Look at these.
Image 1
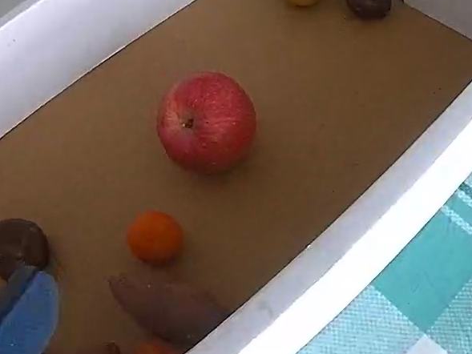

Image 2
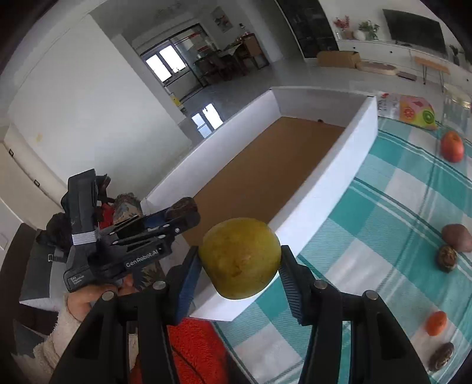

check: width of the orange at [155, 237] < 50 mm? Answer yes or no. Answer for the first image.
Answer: yes
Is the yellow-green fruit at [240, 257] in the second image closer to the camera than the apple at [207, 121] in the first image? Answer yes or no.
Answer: yes
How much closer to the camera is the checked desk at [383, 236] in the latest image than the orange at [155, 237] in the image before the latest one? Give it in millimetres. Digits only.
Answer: 102
